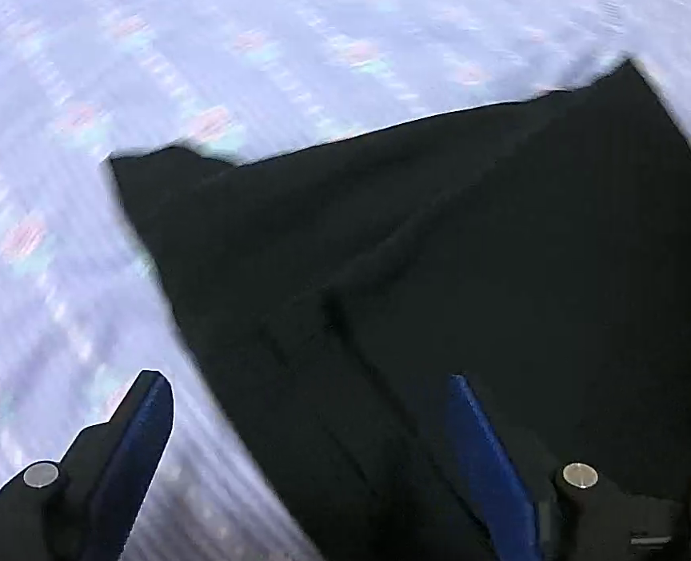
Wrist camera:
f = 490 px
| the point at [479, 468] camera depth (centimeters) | 9.3 |
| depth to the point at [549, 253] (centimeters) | 21.3 |
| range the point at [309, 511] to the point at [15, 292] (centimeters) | 14.4 |
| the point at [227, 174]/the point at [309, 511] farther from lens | point at [227, 174] |
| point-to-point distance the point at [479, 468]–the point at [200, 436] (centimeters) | 11.0 |
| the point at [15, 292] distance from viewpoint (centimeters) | 17.0 |
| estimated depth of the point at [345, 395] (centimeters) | 17.4 |
